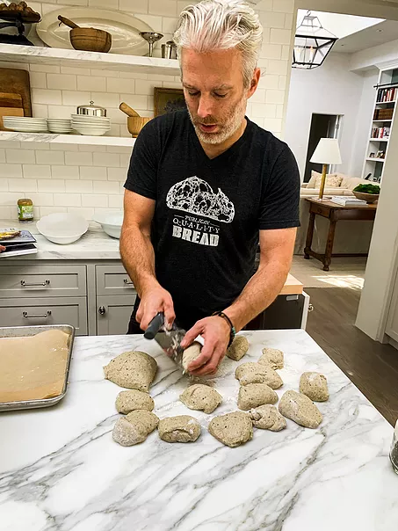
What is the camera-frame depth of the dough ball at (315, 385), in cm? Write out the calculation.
Edges: (314, 371), (314, 402)
Real size across the view ≈ 7.4 cm
Size in the image = 402 - 371 = 31 px
Focal length ≈ 440 px
Depth = focal length × real size / size in the image = 440 × 7.4 / 31 = 105.0 cm
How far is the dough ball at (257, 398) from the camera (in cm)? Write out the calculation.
Edges: (237, 404), (277, 395)
Real size across the view ≈ 9.7 cm
Size in the image = √((277 - 237)² + (404 - 395)²) = 41 px
Depth = focal length × real size / size in the image = 440 × 9.7 / 41 = 104.1 cm
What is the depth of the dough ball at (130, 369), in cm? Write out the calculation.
Edges: (103, 370), (157, 370)
Real size across the view ≈ 13.6 cm
Size in the image = 157 - 103 = 54 px
Depth = focal length × real size / size in the image = 440 × 13.6 / 54 = 110.8 cm
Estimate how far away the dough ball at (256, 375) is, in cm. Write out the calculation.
Edges: (235, 374), (282, 380)
Real size across the view ≈ 12.2 cm
Size in the image = √((282 - 235)² + (380 - 374)²) = 47 px
Depth = focal length × real size / size in the image = 440 × 12.2 / 47 = 114.2 cm
